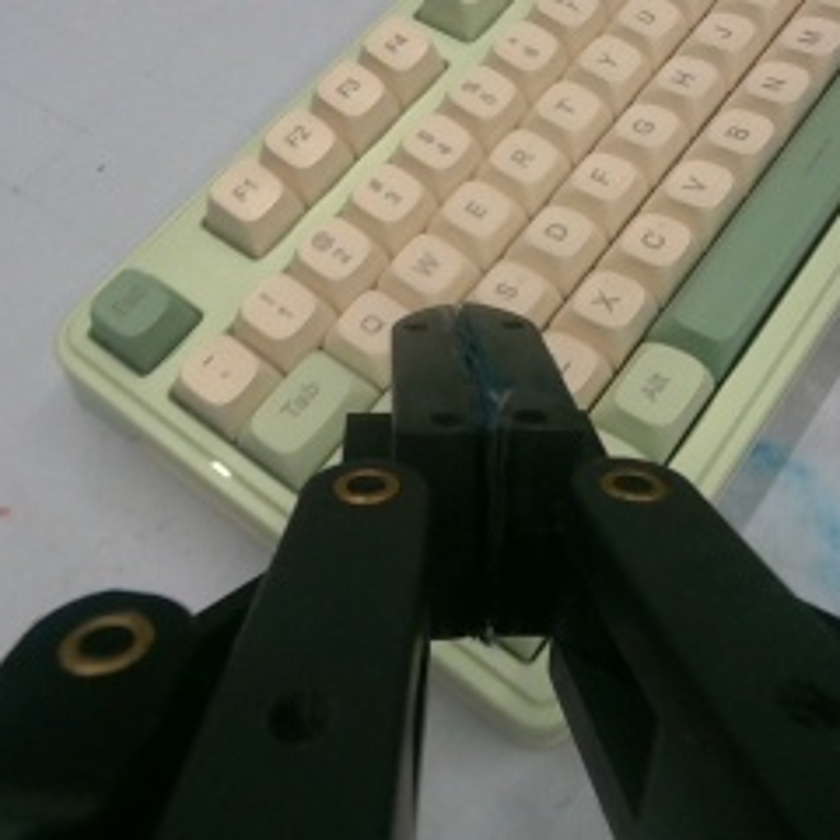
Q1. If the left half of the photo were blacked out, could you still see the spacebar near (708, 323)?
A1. yes

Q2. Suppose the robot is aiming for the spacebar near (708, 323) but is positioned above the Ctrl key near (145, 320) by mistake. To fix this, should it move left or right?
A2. right

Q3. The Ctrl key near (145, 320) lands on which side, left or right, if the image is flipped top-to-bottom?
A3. left

